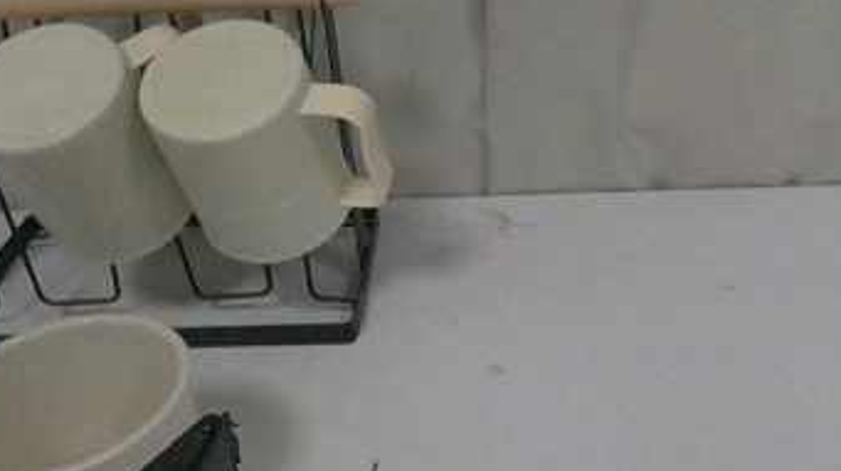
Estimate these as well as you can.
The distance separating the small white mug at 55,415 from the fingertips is 37.3 cm.
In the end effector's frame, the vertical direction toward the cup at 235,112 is down.
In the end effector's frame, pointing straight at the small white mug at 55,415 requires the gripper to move down.
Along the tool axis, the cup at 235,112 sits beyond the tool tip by 31.4 cm.
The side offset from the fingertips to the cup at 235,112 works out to 13.3 cm to the left.
